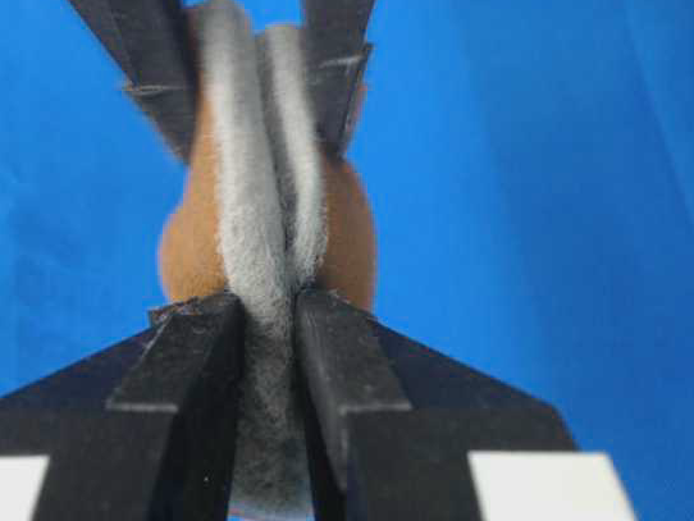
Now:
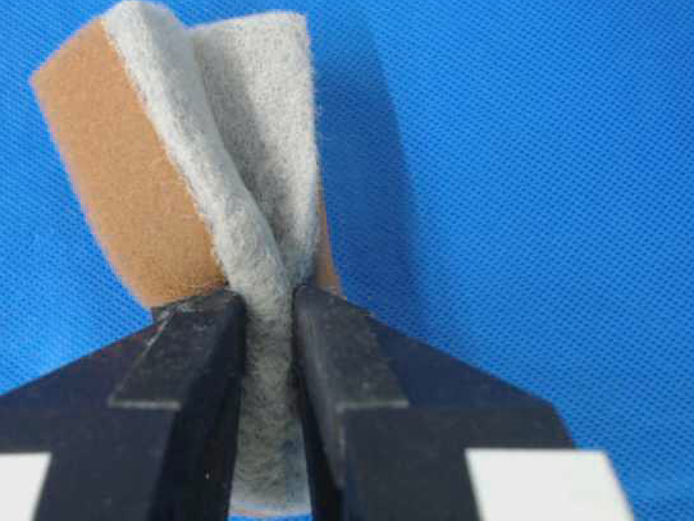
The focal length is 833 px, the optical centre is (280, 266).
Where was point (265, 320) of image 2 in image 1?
moved
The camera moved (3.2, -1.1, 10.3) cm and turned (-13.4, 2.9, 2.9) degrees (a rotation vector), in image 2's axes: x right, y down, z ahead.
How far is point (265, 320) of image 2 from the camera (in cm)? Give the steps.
Match in image 1: it moved, so can't triangulate
Depth by eye ≈ 15.3 cm
